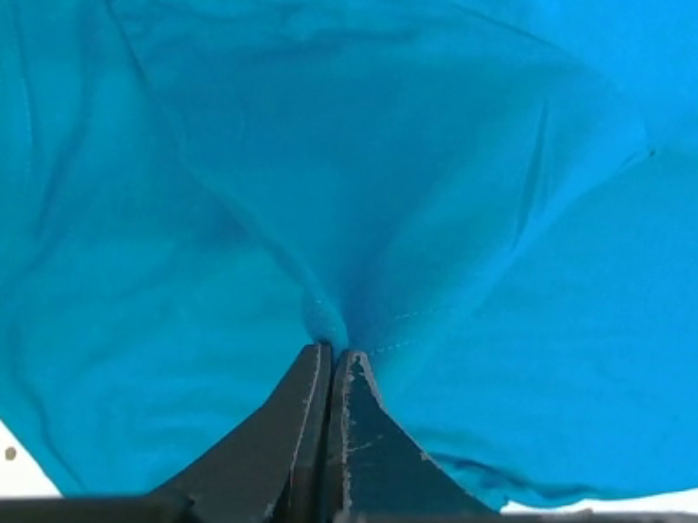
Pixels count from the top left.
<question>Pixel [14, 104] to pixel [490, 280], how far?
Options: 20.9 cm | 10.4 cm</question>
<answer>20.9 cm</answer>
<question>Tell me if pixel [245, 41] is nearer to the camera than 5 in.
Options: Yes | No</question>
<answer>No</answer>
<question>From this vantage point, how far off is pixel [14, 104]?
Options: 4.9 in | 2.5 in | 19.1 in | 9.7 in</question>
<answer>9.7 in</answer>
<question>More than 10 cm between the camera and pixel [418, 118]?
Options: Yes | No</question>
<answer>Yes</answer>
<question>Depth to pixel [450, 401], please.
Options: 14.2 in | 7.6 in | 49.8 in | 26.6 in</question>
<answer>14.2 in</answer>
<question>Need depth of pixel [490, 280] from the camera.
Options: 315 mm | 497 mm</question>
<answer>315 mm</answer>
